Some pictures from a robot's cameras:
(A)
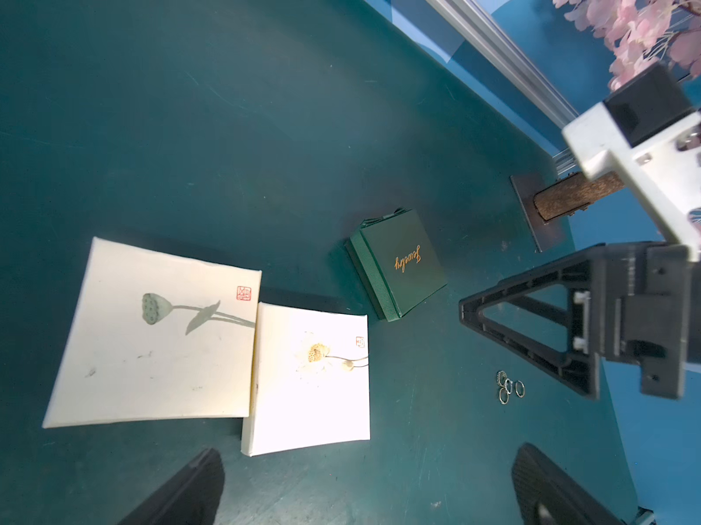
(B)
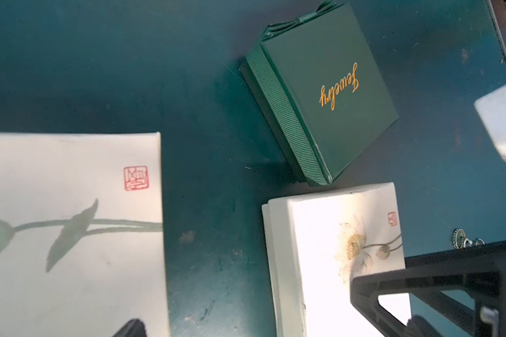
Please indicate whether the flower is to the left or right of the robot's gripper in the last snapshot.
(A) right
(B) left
A
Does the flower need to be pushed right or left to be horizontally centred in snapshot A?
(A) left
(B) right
B
